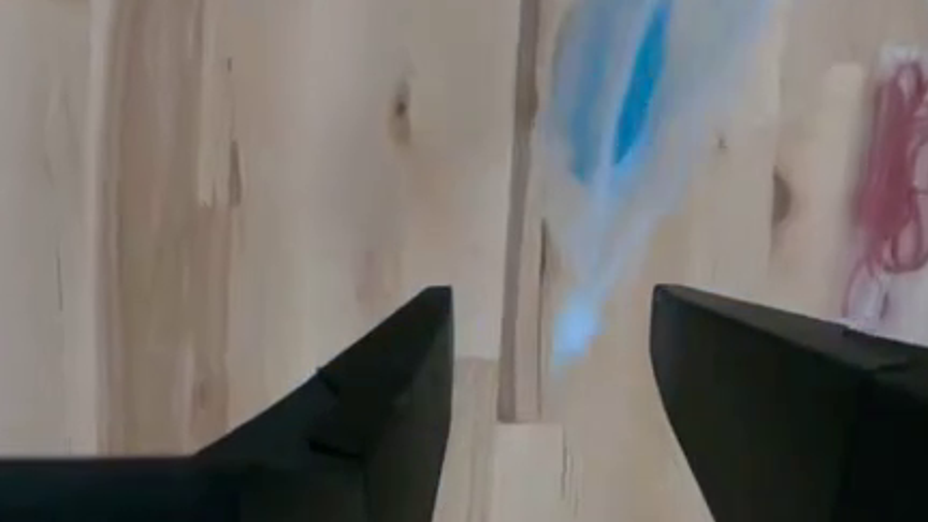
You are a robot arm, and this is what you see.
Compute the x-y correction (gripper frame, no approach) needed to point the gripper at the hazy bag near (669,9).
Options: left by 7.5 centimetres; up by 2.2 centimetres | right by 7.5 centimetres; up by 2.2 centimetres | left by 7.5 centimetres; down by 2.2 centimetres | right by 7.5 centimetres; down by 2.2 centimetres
right by 7.5 centimetres; up by 2.2 centimetres
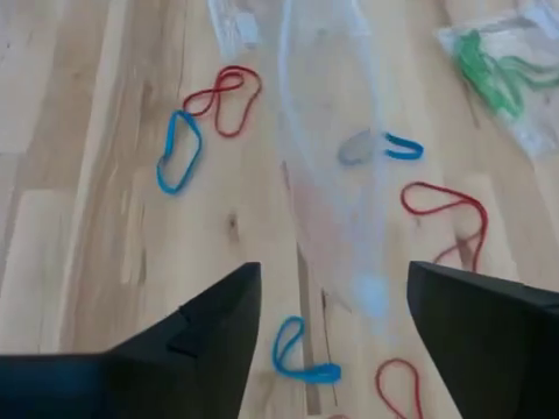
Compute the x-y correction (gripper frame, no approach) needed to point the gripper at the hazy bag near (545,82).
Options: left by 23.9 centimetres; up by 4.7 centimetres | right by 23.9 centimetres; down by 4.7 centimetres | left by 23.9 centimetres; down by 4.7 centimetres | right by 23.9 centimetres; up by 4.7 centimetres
right by 23.9 centimetres; up by 4.7 centimetres
